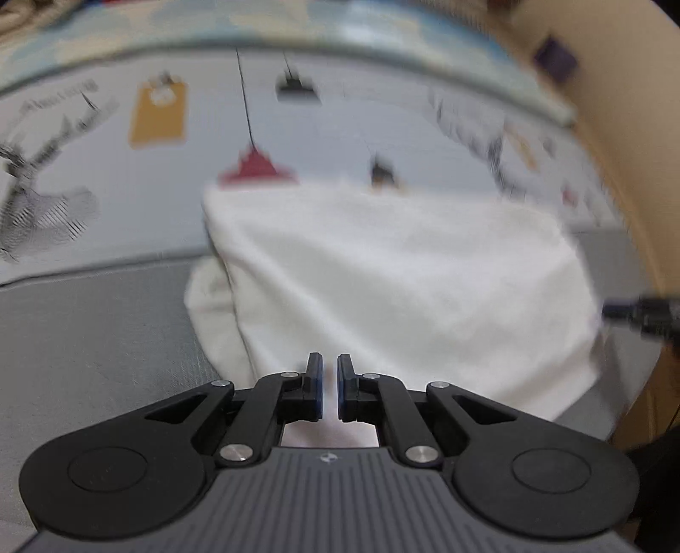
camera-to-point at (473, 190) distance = 38.2 centimetres
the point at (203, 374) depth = 20.1 centimetres
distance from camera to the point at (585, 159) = 70.2 centimetres
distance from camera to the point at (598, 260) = 46.6 centimetres
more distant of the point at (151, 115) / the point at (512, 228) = The point at (512, 228)
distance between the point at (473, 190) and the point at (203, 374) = 38.2 centimetres
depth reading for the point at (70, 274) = 18.8 centimetres
